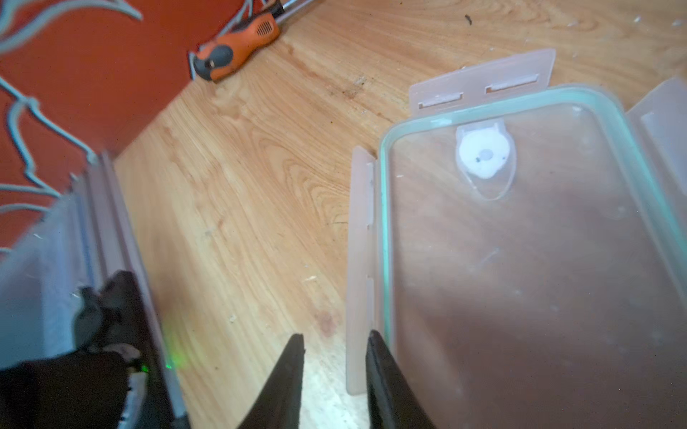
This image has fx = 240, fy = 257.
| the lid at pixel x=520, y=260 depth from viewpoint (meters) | 0.136 |
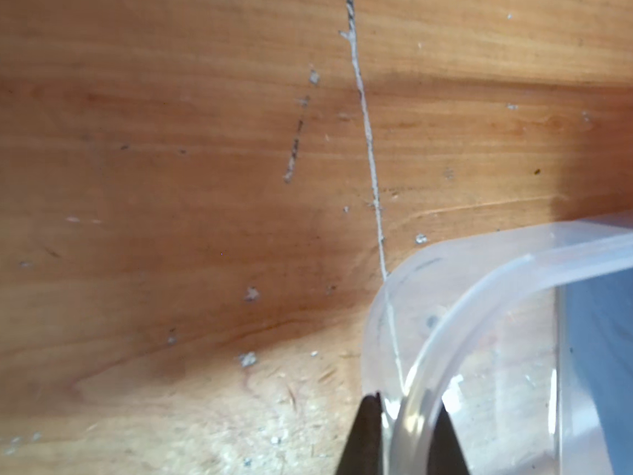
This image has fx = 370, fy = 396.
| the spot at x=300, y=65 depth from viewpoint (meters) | 0.105 |
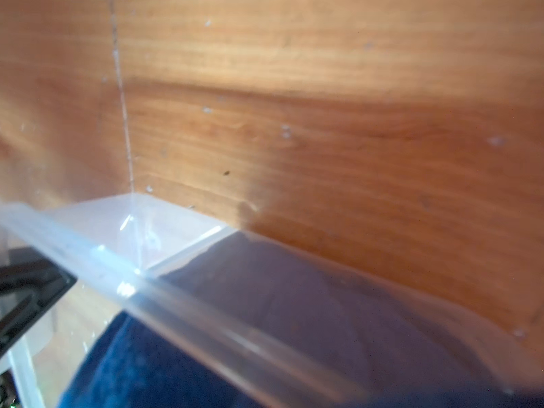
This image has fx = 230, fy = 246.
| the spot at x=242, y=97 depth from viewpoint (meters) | 0.088 |
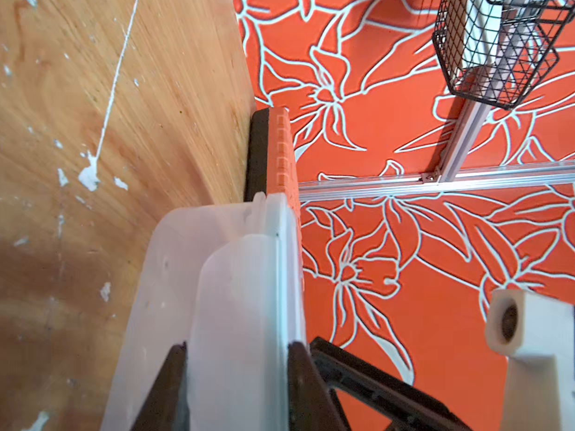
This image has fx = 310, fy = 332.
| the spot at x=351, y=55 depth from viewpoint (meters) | 0.527 |
